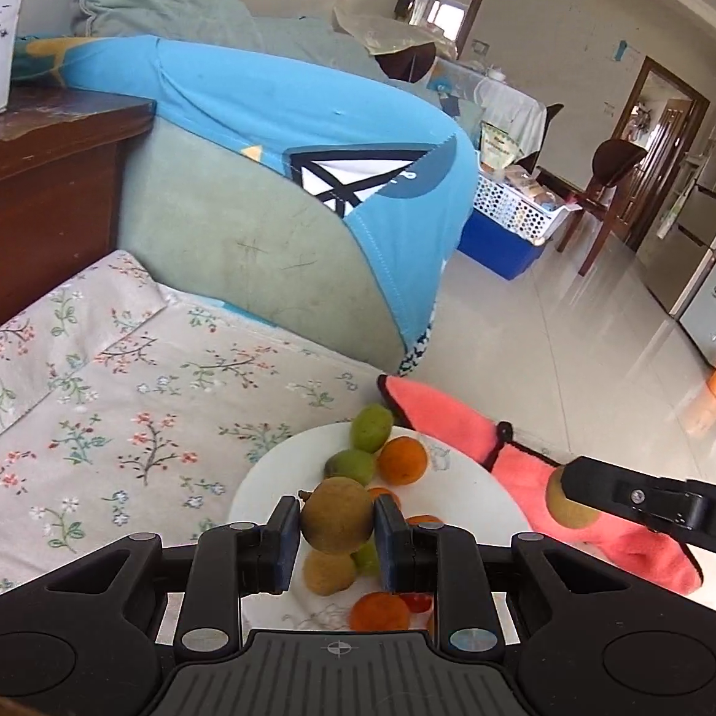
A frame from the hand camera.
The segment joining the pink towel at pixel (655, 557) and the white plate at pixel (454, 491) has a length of 18.9 cm.
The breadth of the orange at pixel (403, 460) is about 3.3 cm.
